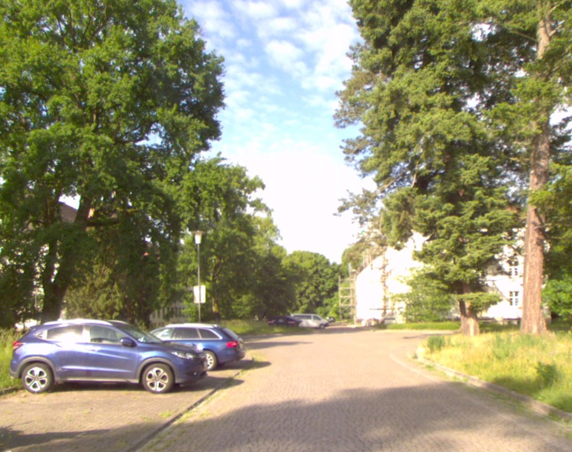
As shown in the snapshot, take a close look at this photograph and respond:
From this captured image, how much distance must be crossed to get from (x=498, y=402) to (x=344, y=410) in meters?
3.32

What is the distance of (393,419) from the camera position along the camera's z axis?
7387mm

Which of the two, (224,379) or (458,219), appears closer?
(224,379)

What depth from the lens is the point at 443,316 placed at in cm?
5537

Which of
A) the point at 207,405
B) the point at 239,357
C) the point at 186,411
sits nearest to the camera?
the point at 186,411

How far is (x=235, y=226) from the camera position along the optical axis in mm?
66715

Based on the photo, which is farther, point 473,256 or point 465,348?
point 473,256

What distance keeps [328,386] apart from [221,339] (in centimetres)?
489

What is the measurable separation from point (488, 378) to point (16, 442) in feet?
31.5

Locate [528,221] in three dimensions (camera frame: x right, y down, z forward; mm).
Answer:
(10833, -127, 21664)

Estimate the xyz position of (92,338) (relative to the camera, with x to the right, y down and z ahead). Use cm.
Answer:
(-426, 251, 1080)

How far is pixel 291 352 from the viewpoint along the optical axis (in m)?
22.0

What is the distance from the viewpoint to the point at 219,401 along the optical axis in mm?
10077

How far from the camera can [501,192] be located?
882 inches

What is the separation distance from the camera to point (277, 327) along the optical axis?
47.5 m

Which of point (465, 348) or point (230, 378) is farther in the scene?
point (465, 348)

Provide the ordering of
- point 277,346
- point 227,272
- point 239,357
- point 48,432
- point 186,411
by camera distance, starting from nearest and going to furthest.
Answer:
point 48,432 → point 186,411 → point 239,357 → point 277,346 → point 227,272

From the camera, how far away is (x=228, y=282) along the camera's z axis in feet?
230

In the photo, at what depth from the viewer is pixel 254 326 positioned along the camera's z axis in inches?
1856

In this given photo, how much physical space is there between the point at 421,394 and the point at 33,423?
741cm

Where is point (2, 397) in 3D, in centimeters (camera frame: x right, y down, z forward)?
(-600, 364, 1020)

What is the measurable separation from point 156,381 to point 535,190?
18416 mm

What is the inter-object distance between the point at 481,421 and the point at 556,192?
13811mm
